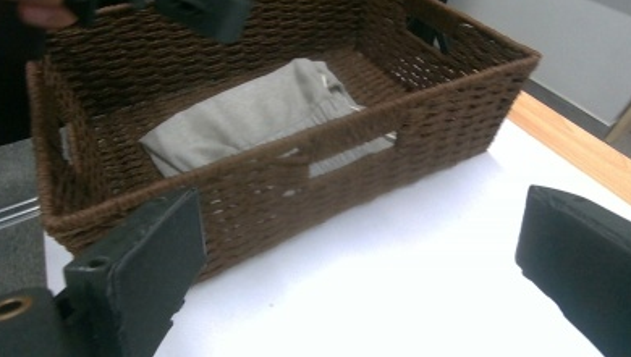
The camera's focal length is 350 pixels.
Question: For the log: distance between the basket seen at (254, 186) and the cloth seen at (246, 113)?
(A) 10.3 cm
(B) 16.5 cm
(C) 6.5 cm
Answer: B

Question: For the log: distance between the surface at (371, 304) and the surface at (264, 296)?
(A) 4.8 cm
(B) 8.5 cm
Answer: B

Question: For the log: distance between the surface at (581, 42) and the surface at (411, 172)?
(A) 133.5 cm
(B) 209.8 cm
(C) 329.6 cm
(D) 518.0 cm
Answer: A

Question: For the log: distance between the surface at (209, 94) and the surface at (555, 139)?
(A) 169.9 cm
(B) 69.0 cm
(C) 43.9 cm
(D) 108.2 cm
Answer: C

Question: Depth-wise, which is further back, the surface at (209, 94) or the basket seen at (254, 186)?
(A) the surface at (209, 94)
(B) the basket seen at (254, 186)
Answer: A

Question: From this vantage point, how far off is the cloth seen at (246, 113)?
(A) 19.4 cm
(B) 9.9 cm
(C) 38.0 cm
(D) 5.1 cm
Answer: C

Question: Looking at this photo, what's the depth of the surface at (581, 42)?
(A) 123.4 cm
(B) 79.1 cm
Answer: A

